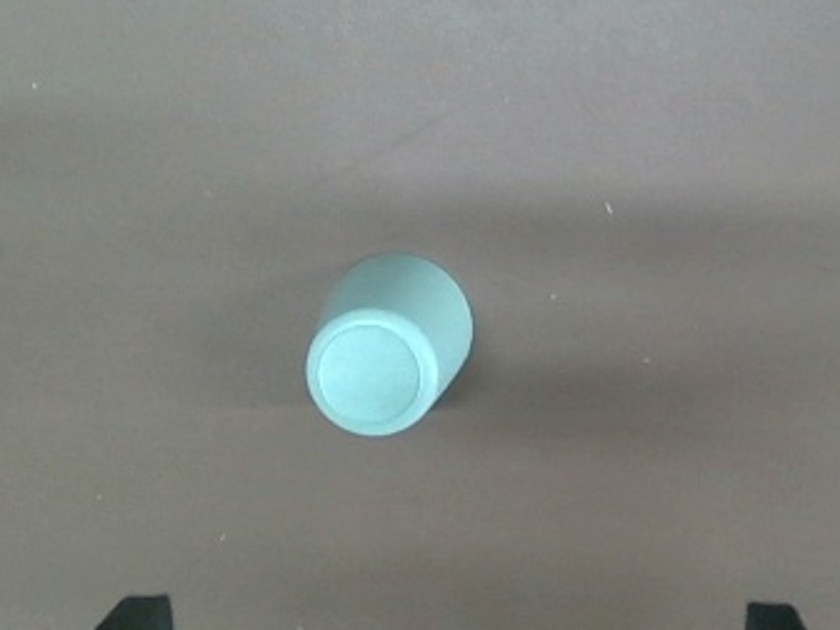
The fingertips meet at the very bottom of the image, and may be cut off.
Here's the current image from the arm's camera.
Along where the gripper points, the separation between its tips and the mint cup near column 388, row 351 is 241mm.
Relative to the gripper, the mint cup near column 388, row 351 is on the left.
